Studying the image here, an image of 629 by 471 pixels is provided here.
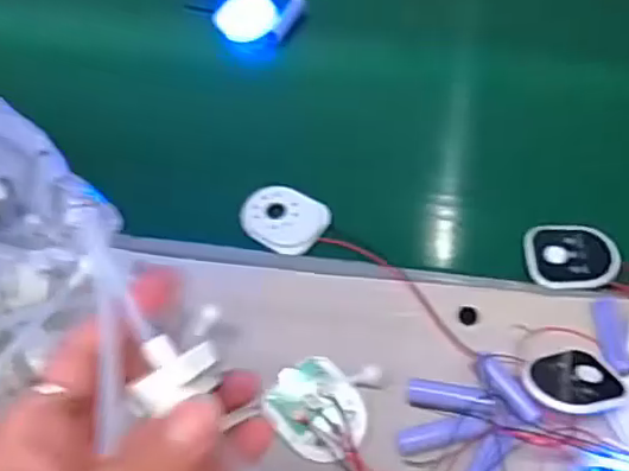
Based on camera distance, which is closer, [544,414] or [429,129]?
[544,414]

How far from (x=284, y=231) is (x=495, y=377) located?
0.17 m

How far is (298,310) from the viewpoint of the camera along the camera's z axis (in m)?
0.44

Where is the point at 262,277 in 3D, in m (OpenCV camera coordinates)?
(-0.031, 0.026, 0.434)

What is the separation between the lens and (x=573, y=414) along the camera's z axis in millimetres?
386

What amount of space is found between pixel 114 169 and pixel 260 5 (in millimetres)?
192

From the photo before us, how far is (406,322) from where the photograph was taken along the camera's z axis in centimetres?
45.2

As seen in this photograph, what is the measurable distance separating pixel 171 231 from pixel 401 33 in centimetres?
31.1

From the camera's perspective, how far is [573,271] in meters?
0.47

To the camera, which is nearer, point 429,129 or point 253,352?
point 253,352

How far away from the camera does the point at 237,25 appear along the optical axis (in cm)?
63.1

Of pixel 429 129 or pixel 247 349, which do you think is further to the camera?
pixel 429 129

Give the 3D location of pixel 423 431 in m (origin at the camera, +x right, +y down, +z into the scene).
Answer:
(0.062, 0.111, 0.393)

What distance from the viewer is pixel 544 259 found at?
473mm

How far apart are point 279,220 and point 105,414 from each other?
278 millimetres

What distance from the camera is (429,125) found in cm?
77.9

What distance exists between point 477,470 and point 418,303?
0.376 ft

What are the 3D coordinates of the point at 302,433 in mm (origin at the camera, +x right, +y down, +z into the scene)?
(-7, 113, 399)

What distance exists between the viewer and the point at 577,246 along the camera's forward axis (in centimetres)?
47.4

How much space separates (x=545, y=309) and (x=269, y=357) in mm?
178

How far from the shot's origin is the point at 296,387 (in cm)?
40.6
